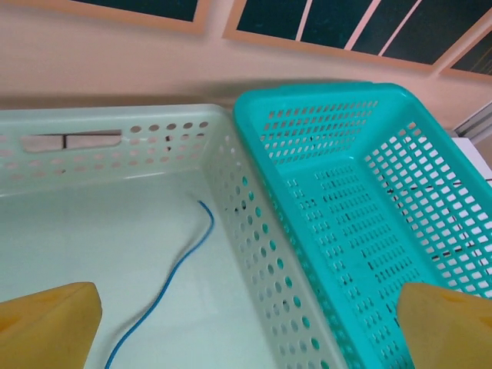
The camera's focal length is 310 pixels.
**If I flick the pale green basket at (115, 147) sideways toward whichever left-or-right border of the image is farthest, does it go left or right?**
Right

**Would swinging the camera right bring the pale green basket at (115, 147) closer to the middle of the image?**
No

